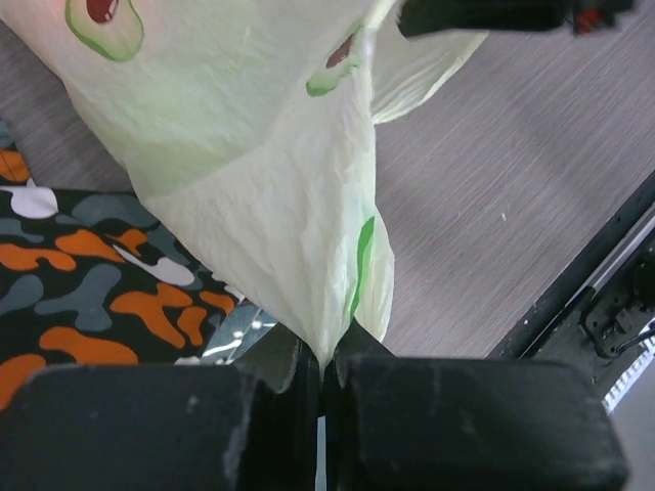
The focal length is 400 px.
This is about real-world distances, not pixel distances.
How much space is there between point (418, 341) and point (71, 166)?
334 millimetres

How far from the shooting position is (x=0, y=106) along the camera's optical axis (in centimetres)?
29.1

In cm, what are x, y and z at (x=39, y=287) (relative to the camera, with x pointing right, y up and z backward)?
(-15.3, -2.1, -21.0)

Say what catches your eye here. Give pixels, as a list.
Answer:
- plastic bag (276, 184)

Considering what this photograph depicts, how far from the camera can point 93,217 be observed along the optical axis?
0.278 meters

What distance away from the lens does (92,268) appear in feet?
0.750

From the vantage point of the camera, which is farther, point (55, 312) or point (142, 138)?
point (142, 138)

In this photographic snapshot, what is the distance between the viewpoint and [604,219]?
45.6 centimetres

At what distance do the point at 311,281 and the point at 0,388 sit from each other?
0.454 ft

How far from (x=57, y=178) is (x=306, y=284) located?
28.1 cm

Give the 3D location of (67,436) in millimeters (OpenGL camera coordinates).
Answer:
(-20, -14, -30)

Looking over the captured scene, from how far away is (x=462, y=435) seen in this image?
0.101 ft

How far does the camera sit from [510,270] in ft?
1.378

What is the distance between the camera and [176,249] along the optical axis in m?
0.301

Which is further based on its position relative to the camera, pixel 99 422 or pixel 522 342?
pixel 522 342

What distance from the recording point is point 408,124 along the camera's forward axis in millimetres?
384

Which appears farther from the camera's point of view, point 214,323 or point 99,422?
point 214,323

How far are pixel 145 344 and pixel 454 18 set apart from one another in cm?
21.6
